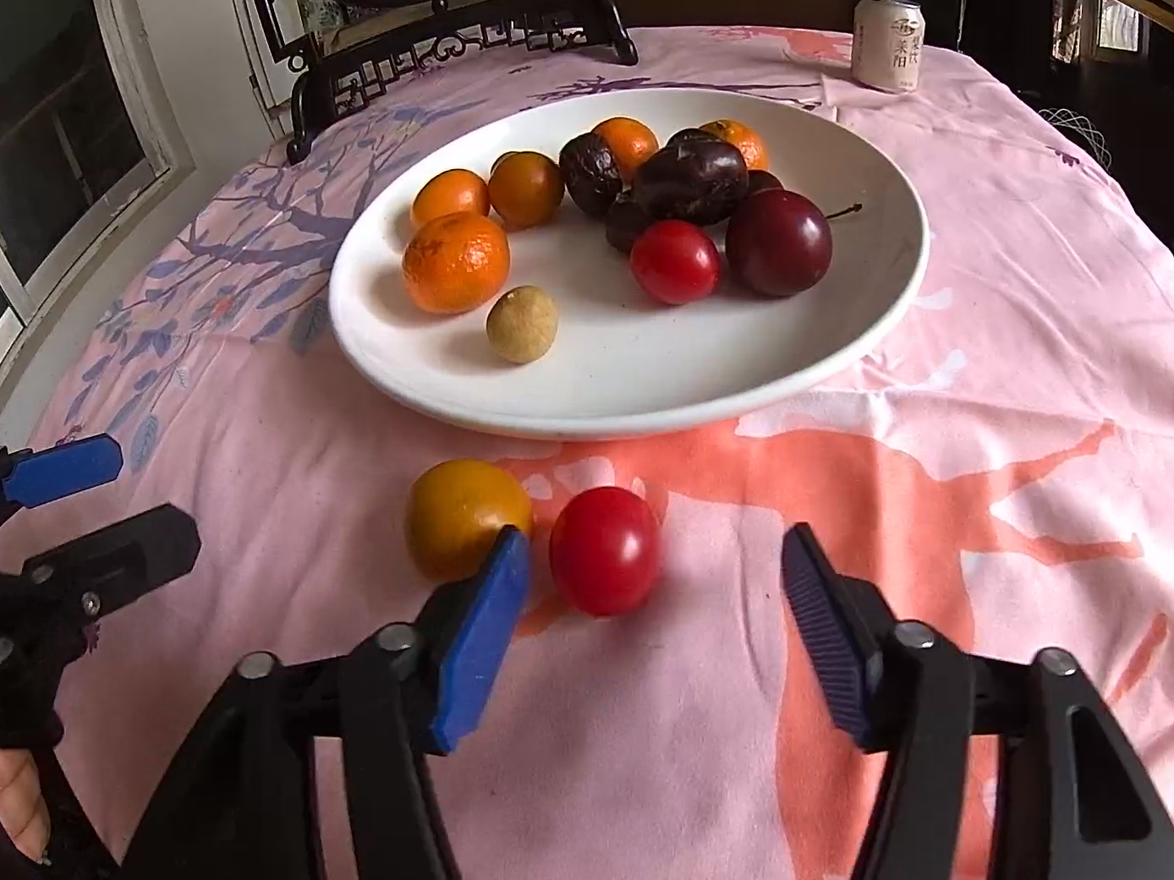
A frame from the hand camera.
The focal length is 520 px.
Looking at the picture, what's the actual width of the red tomato-like fruit at (605, 563)? Answer: ~27mm.
Checking: how far is the yellow-orange fruit at (465, 519) from the plate at (885, 325)? Answer: ~126mm.
Is the pink tabletop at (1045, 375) nearer the camera than the plate, or is it the reverse? Answer: The plate.
